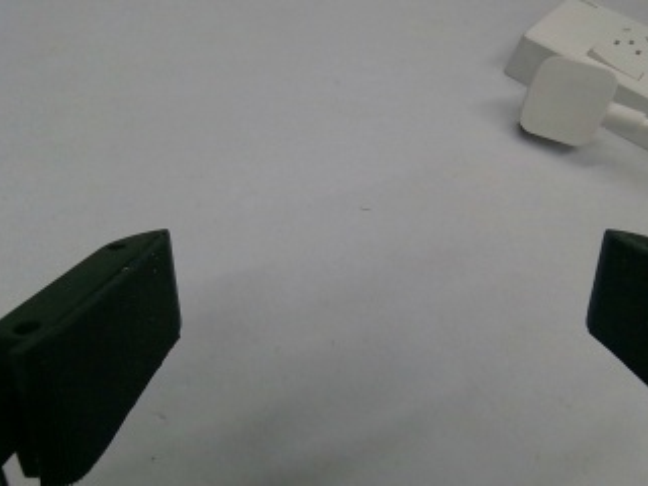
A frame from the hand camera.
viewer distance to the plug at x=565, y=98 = 7.8 in
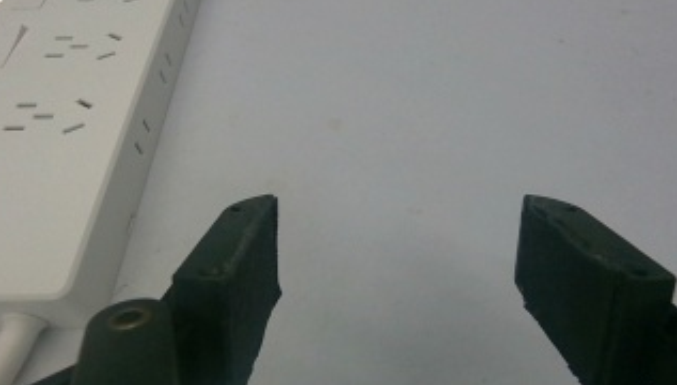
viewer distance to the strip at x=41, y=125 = 7.3 in
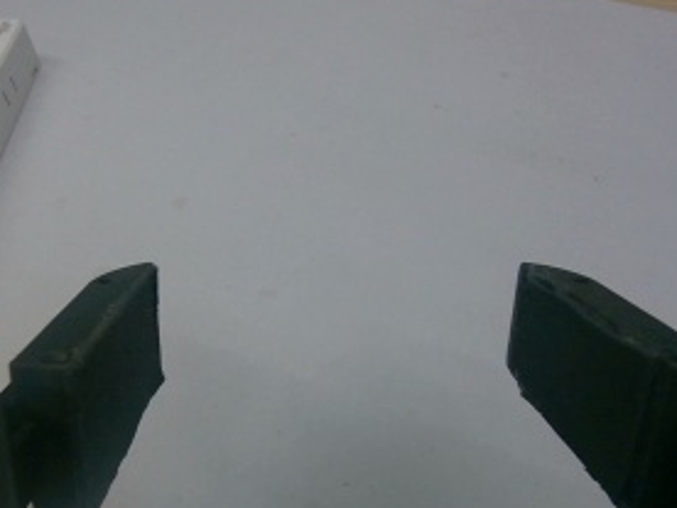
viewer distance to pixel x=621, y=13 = 14.6 in
